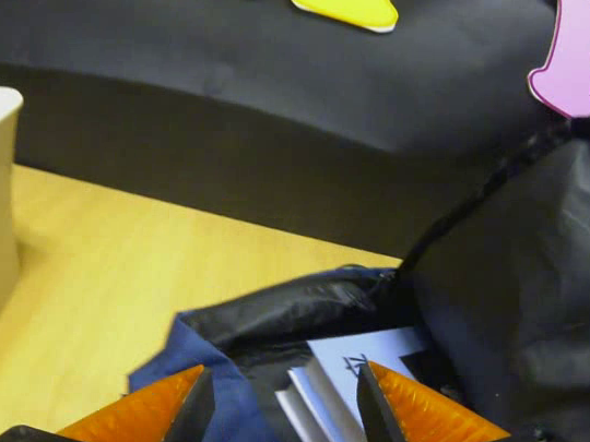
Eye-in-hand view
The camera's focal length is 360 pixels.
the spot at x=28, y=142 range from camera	16.6 in
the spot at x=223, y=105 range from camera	16.3 in
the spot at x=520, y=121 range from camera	15.8 in
